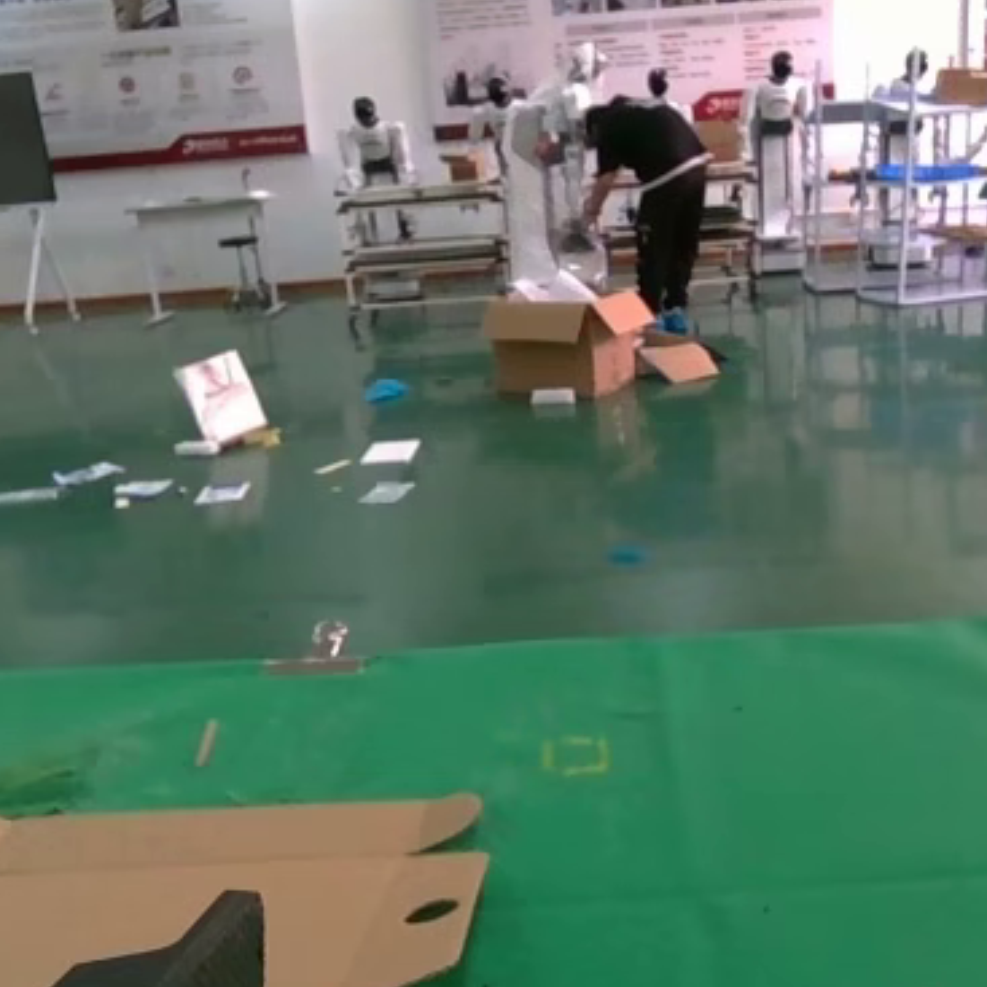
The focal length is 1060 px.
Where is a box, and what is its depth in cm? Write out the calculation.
Pixel: (549, 342)
Opposite edges: (493, 348), (633, 344)
Apparent size = sqrt((633 - 493)**2 + (348 - 344)**2) = 140 px
True size ~ 62.6 cm
Depth = focal length * true size / apparent size = 1060 * 62.6 / 140 = 474.0 cm
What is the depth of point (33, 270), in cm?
627.6
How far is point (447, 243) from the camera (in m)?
6.936
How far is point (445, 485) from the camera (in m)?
3.743
